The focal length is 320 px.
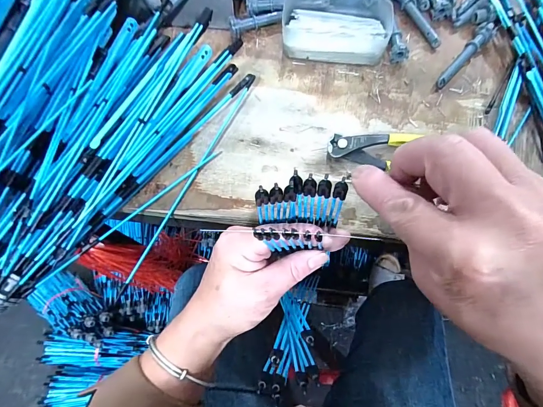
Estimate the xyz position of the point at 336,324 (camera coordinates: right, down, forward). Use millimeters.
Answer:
(90, 168, 433)

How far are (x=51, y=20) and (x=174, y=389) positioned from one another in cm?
32.5

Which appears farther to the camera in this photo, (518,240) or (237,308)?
(237,308)

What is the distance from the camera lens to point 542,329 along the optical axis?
12.6 cm

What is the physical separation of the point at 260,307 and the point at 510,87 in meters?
0.37

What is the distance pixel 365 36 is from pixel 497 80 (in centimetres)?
16.0

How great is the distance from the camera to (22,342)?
1.04 m

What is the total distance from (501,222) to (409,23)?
0.37 m

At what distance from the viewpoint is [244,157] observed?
346 millimetres

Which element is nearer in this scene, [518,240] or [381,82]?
[518,240]

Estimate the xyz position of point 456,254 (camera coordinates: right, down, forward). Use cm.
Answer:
(7.2, 2.0, 12.1)

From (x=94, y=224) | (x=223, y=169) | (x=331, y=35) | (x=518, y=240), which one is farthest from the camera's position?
(x=331, y=35)

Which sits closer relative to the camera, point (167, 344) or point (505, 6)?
point (167, 344)

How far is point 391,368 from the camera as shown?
0.40m

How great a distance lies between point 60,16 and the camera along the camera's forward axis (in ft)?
1.02

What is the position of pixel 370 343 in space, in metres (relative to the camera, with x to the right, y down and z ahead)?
(0.132, 0.187, 0.416)

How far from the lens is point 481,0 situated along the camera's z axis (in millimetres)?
399

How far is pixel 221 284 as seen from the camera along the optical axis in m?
0.22

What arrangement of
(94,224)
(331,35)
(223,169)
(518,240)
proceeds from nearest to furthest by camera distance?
(518,240)
(94,224)
(223,169)
(331,35)

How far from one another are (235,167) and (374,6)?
0.817 ft

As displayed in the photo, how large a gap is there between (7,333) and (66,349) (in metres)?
0.28

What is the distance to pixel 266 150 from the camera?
13.72 inches

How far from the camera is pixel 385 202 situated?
0.15 meters
